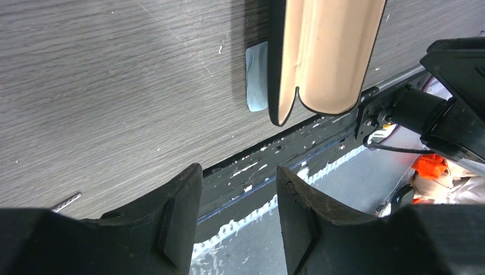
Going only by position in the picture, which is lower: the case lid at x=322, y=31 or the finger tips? the finger tips
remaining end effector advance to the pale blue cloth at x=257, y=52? 11.7 centimeters
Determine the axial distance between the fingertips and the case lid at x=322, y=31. 13.6 centimeters
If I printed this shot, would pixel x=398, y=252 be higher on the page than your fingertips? no
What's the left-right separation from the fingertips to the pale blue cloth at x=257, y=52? right: 1.5 centimeters
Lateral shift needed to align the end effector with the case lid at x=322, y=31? right: 7.5 centimeters
